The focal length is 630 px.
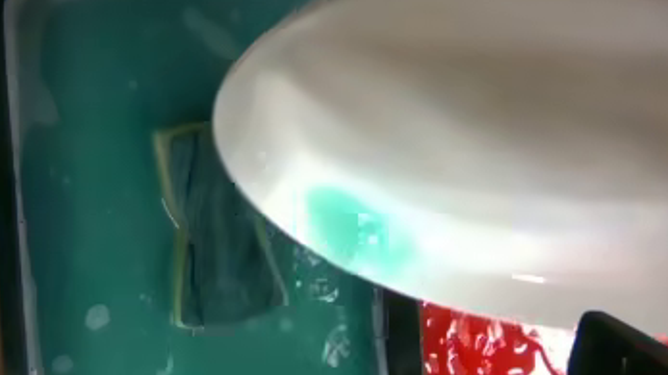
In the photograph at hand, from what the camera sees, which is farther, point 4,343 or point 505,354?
point 505,354

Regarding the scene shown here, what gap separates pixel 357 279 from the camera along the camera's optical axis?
0.33m

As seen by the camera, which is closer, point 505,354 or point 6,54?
point 6,54

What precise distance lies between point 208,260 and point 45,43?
126 mm

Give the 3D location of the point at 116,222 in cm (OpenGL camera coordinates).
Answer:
(-10.3, -1.7, -28.9)

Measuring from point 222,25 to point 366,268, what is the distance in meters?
0.16

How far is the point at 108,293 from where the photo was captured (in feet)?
0.95

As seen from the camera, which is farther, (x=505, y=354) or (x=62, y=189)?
(x=505, y=354)

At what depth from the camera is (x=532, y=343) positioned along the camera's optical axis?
37.6 centimetres

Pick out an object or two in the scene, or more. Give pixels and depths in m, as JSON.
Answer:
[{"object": "dark green tray", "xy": [6, 170], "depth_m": 0.266}, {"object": "sponge", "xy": [218, 235], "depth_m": 0.293}]

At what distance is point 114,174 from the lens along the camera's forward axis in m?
0.29

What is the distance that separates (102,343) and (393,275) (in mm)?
169

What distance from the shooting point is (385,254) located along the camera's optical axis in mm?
188

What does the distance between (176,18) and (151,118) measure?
5.0cm

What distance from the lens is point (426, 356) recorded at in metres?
0.35

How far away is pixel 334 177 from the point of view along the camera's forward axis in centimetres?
18.2

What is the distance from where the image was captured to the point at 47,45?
0.27 m

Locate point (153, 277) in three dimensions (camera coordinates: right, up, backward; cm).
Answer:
(-8.7, -4.3, -29.8)
